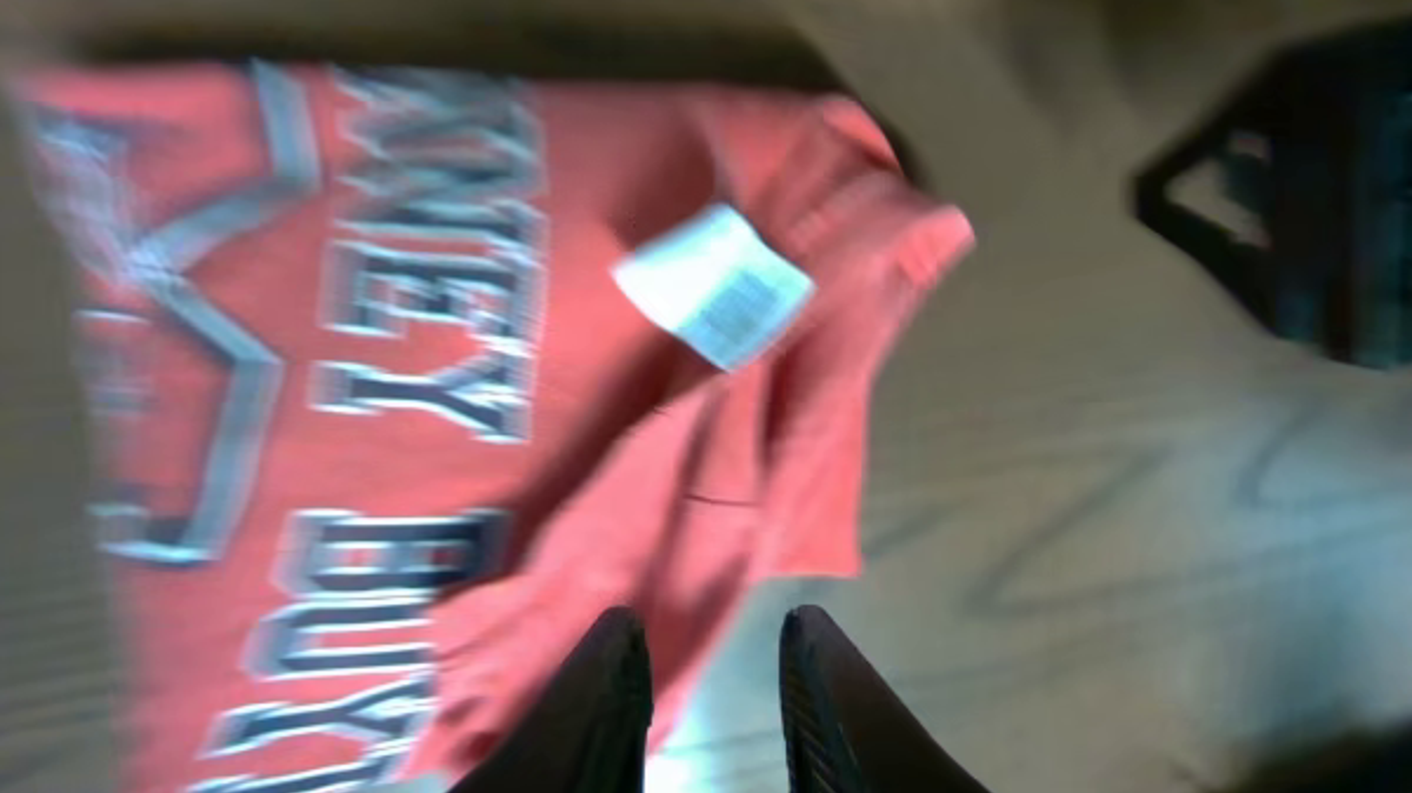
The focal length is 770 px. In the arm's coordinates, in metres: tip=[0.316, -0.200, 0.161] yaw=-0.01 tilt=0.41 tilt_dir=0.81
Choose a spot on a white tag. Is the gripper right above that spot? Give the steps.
White tag: at (714, 288)
Going straight down, the gripper lands at: (591, 441)
Gap right in the picture ≈ 0.030 m
Gap up in the picture ≈ 0.040 m
Picture right, in the arm's axes = (cos(yaw), sin(yaw)) = (cos(-0.01), sin(-0.01)) = (1.000, -0.010)
Picture up, in the arm's axes = (-sin(yaw), cos(yaw)) = (0.010, 1.000)
Move = gap right · picture right + gap up · picture up = 0.030 · (1.000, -0.010) + 0.040 · (0.010, 1.000) = (0.030, 0.040) m
Target = tip + move = (0.316, -0.200) + (0.030, 0.040) = (0.346, -0.160) m
Distance to move = √(0.030² + 0.040²) = 0.050 m
Lined up (within 0.02 m)? 0.050 ≥ 0.02, so no
